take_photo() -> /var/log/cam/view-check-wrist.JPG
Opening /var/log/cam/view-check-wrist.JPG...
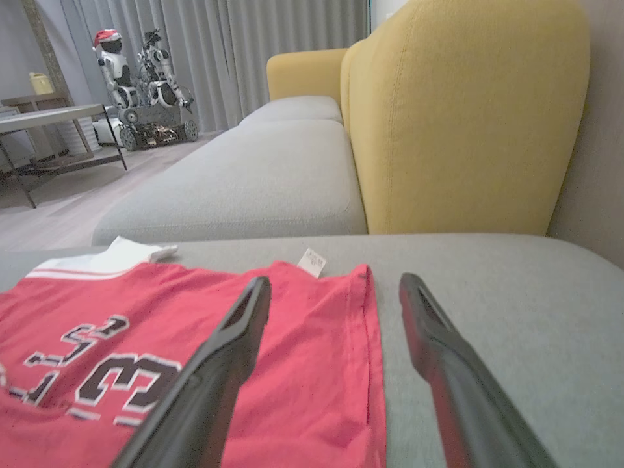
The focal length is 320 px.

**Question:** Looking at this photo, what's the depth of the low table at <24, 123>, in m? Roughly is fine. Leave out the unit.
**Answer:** 1.8

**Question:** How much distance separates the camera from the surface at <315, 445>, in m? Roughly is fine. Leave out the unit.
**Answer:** 0.2

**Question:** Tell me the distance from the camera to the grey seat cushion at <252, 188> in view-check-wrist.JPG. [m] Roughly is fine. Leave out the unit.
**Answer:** 0.7

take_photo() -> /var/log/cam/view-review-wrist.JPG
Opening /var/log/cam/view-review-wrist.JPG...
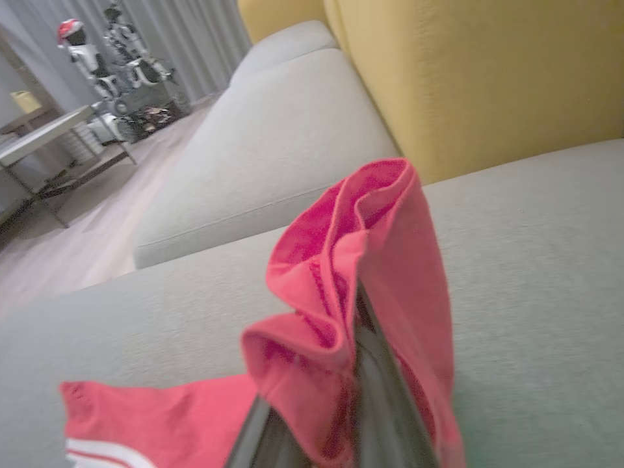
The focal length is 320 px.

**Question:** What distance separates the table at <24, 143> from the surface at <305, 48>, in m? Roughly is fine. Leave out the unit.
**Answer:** 1.5

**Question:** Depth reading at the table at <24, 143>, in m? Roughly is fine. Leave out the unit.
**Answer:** 1.7

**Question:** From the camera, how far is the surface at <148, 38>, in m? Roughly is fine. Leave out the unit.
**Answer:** 3.2

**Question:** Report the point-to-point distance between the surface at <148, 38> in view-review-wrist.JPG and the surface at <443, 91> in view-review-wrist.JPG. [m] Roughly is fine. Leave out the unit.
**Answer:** 3.7

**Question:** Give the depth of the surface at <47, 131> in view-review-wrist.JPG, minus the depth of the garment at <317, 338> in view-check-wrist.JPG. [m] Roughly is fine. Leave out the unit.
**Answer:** 1.5

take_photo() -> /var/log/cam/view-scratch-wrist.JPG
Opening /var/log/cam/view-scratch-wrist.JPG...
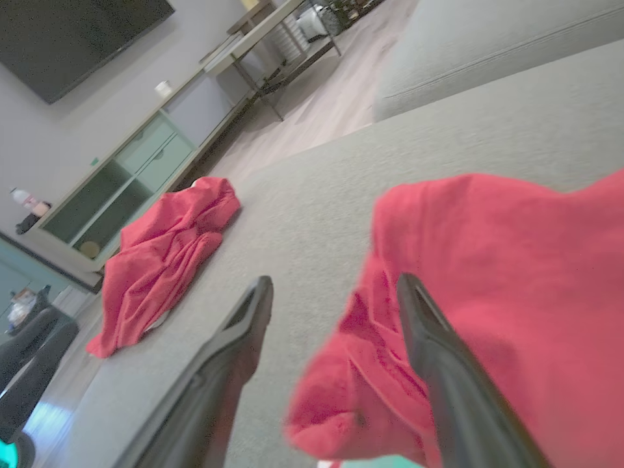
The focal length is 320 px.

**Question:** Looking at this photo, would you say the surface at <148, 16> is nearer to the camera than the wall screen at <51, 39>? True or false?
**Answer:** false

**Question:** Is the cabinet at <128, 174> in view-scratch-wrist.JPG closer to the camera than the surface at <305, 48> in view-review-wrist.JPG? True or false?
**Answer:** false

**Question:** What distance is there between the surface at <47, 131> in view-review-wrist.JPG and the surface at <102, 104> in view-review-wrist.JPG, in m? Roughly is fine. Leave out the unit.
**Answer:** 1.7

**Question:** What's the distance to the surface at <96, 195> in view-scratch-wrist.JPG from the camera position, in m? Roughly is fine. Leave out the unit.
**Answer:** 1.9

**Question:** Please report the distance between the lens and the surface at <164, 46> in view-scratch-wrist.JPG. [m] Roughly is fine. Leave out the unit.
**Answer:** 2.5

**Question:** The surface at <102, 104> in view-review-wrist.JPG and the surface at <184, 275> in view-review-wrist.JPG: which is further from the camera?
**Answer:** surface at <102, 104> in view-review-wrist.JPG

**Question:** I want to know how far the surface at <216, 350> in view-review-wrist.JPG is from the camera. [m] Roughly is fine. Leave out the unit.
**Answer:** 0.3

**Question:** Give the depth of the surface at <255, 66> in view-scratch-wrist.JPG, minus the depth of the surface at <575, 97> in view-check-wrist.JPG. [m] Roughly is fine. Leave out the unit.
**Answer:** 2.3

